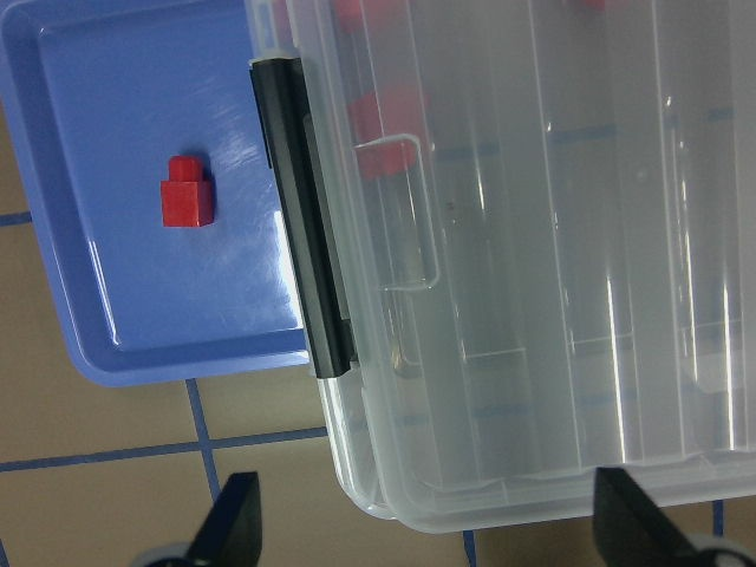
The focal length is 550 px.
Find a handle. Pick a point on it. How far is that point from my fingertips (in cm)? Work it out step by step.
Where the fingertips would meet: pixel (423, 481), depth ≈ 16.0 cm
Handle: pixel (279, 85), depth ≈ 28.2 cm
Forward = object depth - fingertip depth = 28.2 - 16.0 = 12.2 cm
Right of the fingertips ≈ -6.5 cm
Down from the fingertips ≈ -16.0 cm
Total distance = √(forward² + right² + down²) = √(12.2² + (-6.5)² + (-16.0)²) = 21.1 cm
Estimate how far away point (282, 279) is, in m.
0.48
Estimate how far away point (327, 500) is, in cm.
53.3
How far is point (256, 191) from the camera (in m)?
0.47
